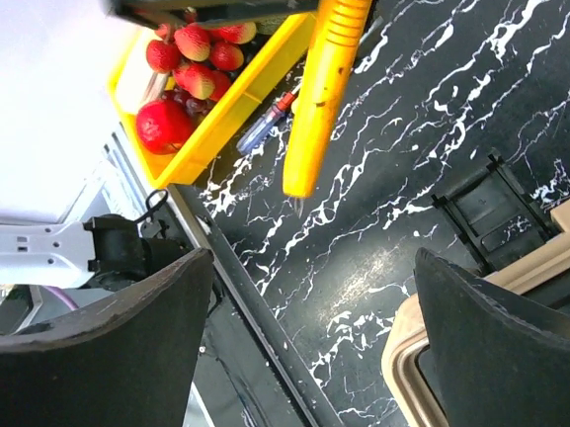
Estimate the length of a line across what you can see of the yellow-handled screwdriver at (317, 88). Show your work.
True span ≈ 1.7 cm
Edge pixels: (304, 84), (341, 95)
Apparent span = √((341 − 304)² + (95 − 84)²) = 39 px
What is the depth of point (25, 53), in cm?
54.3
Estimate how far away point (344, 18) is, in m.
0.14
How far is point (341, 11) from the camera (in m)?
0.14
